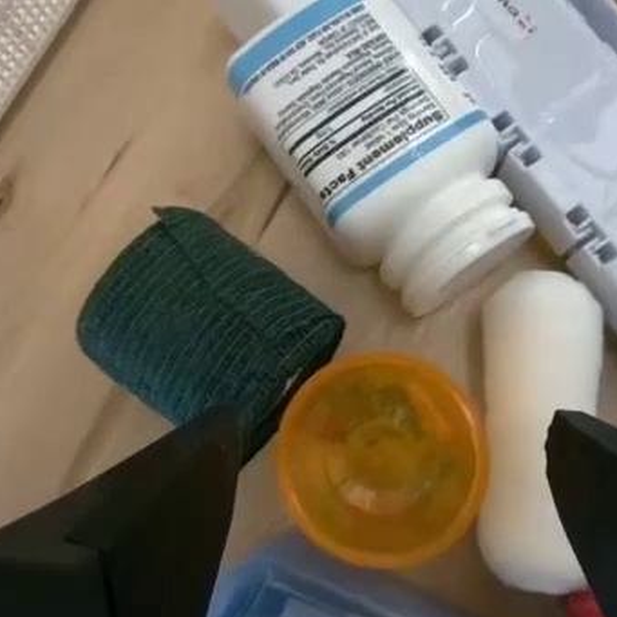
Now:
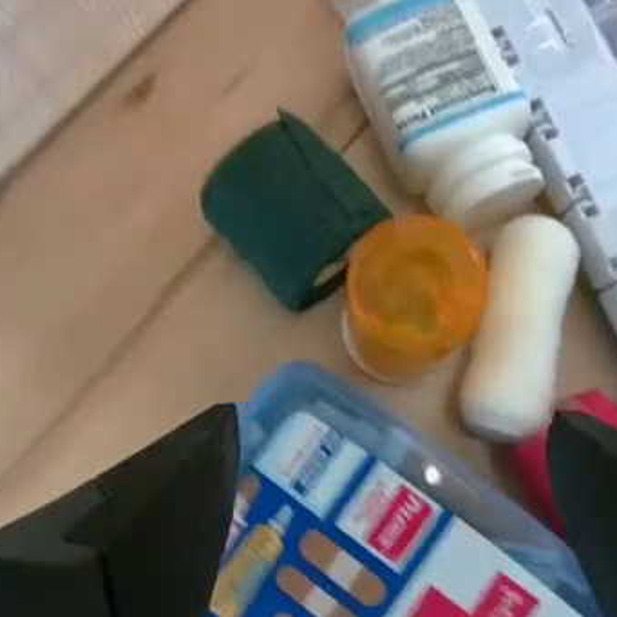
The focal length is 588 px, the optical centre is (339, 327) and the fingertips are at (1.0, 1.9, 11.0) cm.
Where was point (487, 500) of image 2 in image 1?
out of view
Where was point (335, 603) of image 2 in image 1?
out of view
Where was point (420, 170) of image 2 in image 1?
[366, 243]
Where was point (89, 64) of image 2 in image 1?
out of view
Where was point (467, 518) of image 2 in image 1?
out of view
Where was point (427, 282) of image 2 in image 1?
[398, 434]
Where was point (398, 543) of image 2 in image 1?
out of view
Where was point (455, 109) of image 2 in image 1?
[392, 156]
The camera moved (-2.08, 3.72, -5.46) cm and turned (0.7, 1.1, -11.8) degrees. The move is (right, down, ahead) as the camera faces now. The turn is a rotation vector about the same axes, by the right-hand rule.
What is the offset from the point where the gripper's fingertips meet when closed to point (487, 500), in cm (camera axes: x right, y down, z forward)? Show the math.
Match in image 1: out of view, so can't triangulate
Depth by eye ≈ 17.8 cm
Right of the camera = (x - centre x) × depth / focal length = (487 - 339) × 17.8 / 588 = 4.5 cm
Down from the camera = (y - centre y) × depth / focal length = (500 - 327) × 17.8 / 588 = 5.2 cm
From the fingertips = (right, down, depth) - fingertips = (4.5, 5.2, 17.8) - (1.0, 1.9, 11.0) = (3.5, 3.3, 6.8) cm
Between the fingers? no
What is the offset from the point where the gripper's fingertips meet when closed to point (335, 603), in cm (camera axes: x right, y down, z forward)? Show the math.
Match in image 1: out of view, so can't triangulate
Depth by eye ≈ 16.9 cm
Right of the camera = (x - centre x) × depth / focal length = (335 - 339) × 16.9 / 588 = -0.1 cm
Down from the camera = (y - centre y) × depth / focal length = (603 - 327) × 16.9 / 588 = 7.9 cm
From the fingertips = (right, down, depth) - fingertips = (-0.1, 7.9, 16.9) - (1.0, 1.9, 11.0) = (-1.1, 6.0, 5.9) cm
Between the fingers? no
